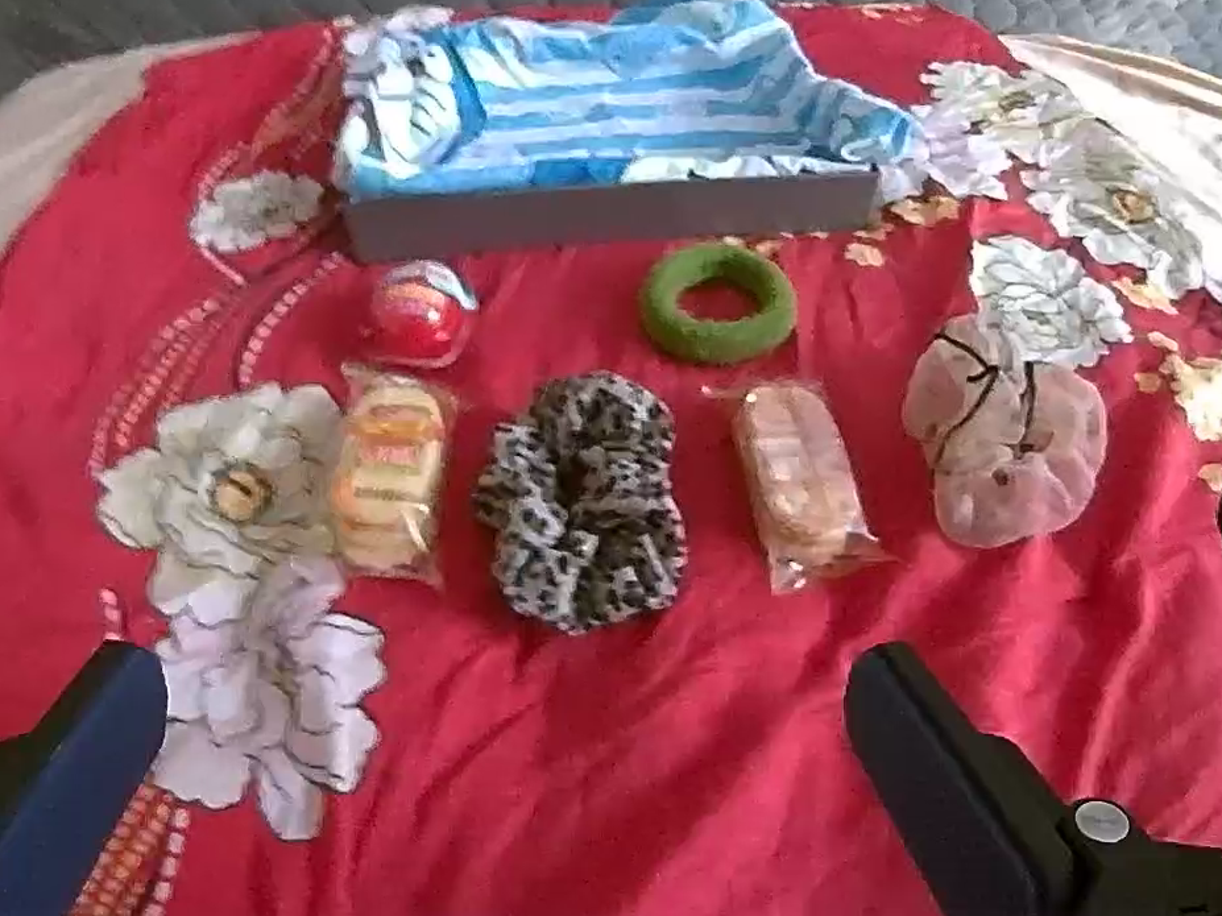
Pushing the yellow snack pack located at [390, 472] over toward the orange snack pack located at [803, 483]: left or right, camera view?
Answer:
right
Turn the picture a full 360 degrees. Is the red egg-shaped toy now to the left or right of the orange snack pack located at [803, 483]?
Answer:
left
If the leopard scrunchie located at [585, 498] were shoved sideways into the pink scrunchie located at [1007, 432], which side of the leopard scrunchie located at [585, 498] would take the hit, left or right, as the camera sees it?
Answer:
right
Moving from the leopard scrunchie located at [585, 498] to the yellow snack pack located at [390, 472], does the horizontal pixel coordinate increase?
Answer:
no
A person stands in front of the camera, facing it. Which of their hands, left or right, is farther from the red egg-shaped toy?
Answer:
left
